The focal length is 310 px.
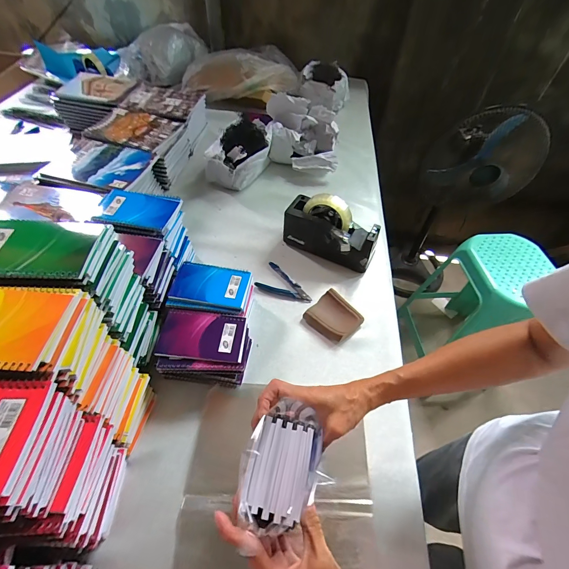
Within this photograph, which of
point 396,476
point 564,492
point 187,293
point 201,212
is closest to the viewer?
point 564,492

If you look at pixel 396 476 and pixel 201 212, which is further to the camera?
pixel 201 212

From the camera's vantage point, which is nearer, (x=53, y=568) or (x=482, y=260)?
(x=53, y=568)

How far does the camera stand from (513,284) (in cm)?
100.3

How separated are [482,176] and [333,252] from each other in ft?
3.06

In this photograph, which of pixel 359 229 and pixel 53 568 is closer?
pixel 53 568

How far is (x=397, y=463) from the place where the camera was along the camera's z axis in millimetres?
458

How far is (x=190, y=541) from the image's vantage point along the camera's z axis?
1.290 feet

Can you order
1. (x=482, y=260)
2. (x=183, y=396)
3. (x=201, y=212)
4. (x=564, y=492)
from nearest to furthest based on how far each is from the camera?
(x=564, y=492)
(x=183, y=396)
(x=201, y=212)
(x=482, y=260)

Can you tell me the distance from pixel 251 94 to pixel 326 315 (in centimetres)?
87.4

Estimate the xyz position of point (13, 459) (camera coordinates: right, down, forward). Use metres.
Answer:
(-0.200, 0.129, 0.226)

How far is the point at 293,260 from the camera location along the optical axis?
2.250 ft

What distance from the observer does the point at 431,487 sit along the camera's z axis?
57.0 cm

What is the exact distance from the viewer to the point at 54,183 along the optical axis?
642 mm

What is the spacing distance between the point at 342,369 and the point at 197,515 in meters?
0.30

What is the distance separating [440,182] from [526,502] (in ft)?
4.02

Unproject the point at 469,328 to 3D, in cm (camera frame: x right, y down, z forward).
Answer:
(62.5, 14.9, 103.4)

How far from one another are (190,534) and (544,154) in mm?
1607

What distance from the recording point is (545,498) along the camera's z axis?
26.4 centimetres

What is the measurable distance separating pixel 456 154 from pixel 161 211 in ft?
4.08

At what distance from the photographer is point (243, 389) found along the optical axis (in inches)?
20.05

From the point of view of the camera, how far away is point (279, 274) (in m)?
0.66

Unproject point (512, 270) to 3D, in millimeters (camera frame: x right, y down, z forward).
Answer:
(779, -49, 1046)
